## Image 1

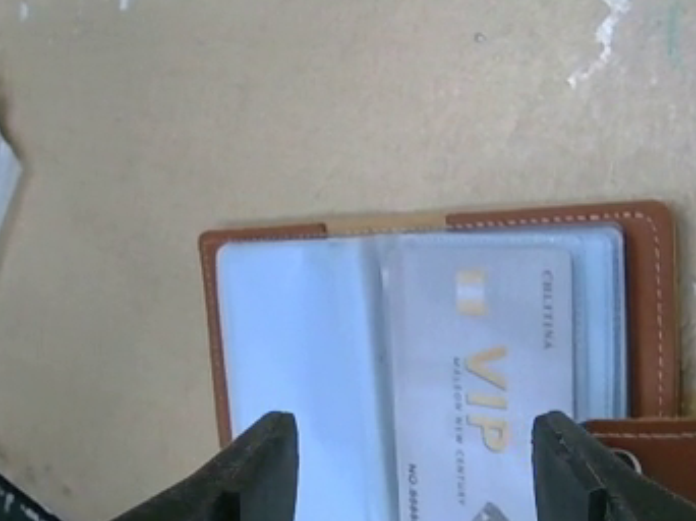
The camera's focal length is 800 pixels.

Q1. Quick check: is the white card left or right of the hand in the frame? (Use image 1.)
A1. Right

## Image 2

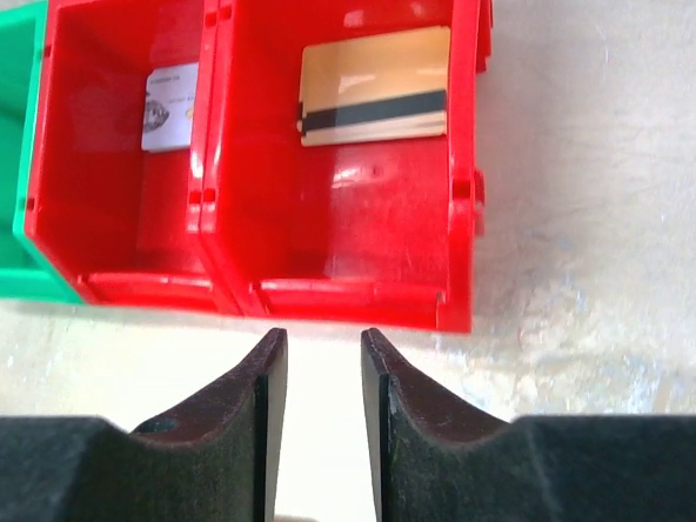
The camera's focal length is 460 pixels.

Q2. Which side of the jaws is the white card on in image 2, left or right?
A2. Left

